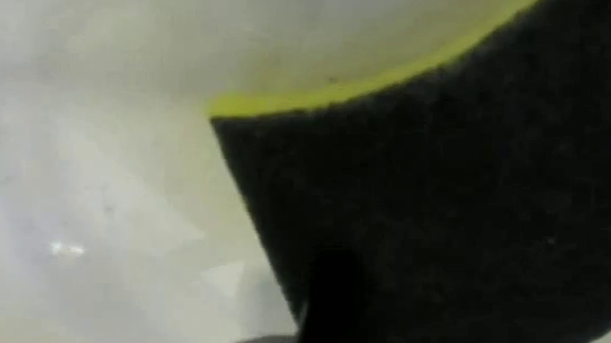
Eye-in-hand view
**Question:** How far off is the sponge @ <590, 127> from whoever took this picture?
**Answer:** Approx. 14.2 centimetres

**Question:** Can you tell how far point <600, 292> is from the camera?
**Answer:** Approx. 15.2 centimetres

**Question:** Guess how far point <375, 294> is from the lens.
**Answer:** Approx. 15.5 centimetres

